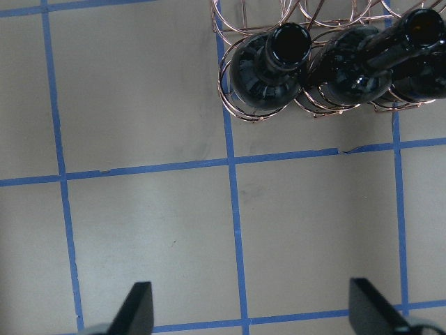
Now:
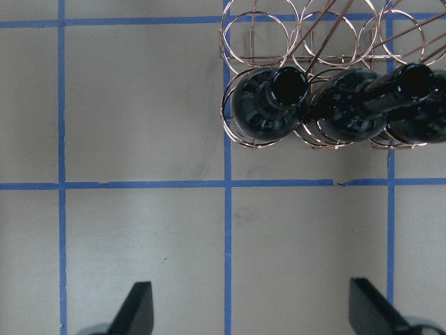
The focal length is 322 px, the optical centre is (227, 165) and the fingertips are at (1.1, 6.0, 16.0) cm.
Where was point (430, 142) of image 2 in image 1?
[437, 98]
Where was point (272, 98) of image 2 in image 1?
[274, 58]
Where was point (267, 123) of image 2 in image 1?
[268, 91]
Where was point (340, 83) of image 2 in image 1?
[340, 43]
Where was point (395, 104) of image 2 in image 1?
[403, 55]
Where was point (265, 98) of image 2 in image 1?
[265, 62]
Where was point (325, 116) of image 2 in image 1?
[327, 79]
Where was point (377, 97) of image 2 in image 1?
[381, 53]
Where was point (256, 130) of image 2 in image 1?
[257, 99]
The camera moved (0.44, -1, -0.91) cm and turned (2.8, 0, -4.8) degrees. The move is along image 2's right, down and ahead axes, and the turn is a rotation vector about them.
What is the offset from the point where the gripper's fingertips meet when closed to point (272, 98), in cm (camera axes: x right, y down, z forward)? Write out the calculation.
Same point in image 1: (274, 58)
Lens distortion: small
Corrected for the turn = (274, 58) rotated by (-2.8, 0, 4.8) degrees = (281, 79)
Shift in y = 79 - 98 = -19 px
Pixels from centre = 79 - 165 = -86 px
Depth = (focal length * move down - pixels from centre * move ahead) / shift = (322 * (-1) - (-86) * (-0.91)) / (-19) = (-322 - 78.26) / (-19) = -400.26 / (-19) = 21.1 cm
Right of the camera = (x - centre x) * depth / focal length = (272 - 227) * 21.1 / 322 = 2.9 cm
Down from the camera = (y - centre y) * depth / focal length = (98 - 165) * 21.1 / 322 = -4.4 cm
From the fingertips = (right, down, depth) - fingertips = (2.9, -4.4, 21.1) - (1.1, 6.0, 16.0) = (1.8, -10.4, 5.1) cm
Between the fingers? no
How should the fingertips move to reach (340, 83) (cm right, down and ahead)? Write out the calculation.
Same point in image 1: (340, 43)
Lens distortion: small
Corrected for the turn = (340, 43) rotated by (-2.8, 0, 4.8) degrees = (347, 70)
Shift in y = 70 - 83 = -13 px
Pixels from centre = 70 - 165 = -95 px
Depth = (focal length * move down - pixels from centre * move ahead) / shift = (322 * (-1) - (-95) * (-0.91)) / (-13) = (-322 - 86.45) / (-13) = -408.45 / (-13) = 31.4 cm
Right of the camera = (x - centre x) * depth / focal length = (340 - 227) * 31.4 / 322 = 11.0 cm
Down from the camera = (y - centre y) * depth / focal length = (83 - 165) * 31.4 / 322 = -8.0 cm
From the fingertips = (right, down, depth) - fingertips = (11.0, -8.0, 31.4) - (1.1, 6.0, 16.0) = (9.9, -14.0, 15.4) cm
Between the fingers? no
